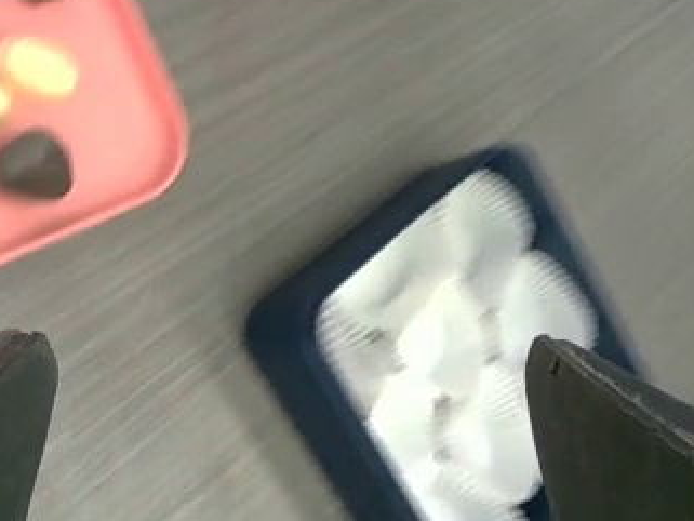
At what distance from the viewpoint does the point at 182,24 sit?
0.419 m

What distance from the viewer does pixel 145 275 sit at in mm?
389

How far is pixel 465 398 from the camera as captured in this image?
459 mm

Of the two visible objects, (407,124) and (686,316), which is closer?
(407,124)

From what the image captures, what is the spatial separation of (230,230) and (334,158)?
7.8cm

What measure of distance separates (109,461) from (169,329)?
0.065 m

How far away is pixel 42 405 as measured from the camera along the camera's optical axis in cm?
14.1

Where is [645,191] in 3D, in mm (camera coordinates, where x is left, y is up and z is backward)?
(-217, 51, -629)

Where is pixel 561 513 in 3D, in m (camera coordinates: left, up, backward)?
(-0.033, -0.039, -0.133)

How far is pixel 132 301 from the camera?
0.384 meters

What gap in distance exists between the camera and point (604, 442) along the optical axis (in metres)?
0.115

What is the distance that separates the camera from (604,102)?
2.019 ft

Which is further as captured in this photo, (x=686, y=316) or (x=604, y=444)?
(x=686, y=316)

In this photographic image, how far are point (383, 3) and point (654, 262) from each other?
0.919 ft

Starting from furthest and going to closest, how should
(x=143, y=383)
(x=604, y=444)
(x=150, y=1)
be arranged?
(x=150, y=1)
(x=143, y=383)
(x=604, y=444)

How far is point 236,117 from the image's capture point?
0.431 m

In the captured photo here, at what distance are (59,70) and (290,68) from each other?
0.435 ft

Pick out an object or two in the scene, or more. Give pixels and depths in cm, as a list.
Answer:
- navy box [325, 437]: 41.2 cm
- pink tray [94, 50]: 38.6 cm
- grey wood-grain table [262, 50]: 44.6 cm
